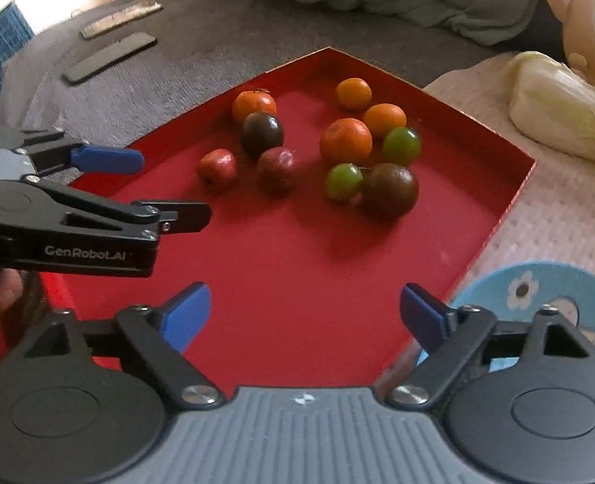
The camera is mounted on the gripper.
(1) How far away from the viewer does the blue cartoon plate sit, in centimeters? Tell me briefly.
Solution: 18.5 cm.
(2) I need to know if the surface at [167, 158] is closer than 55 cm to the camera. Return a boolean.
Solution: true
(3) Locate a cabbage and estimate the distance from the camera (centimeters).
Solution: [574, 116], 24.4 cm
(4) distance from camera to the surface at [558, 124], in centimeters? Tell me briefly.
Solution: Maybe 25.9 cm.
